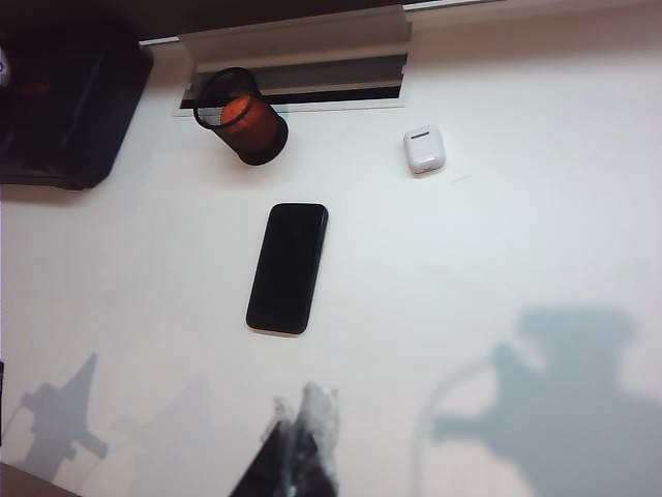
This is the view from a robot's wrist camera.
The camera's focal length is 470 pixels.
| depth at the point at (149, 90) | 81.5 centimeters |
| farther from camera (the point at (340, 438) vs the point at (91, 337)) | The point at (91, 337) |
| the point at (312, 220)/the point at (557, 415) farther from lens | The point at (312, 220) |
| 3D dist the point at (557, 415) to the point at (61, 472) | 59.5 centimeters |
| camera-nearest of the point at (61, 472) and the point at (8, 178) | The point at (61, 472) |
| estimated 3D distance, the point at (8, 178) to the point at (312, 220) | 58.3 centimeters |
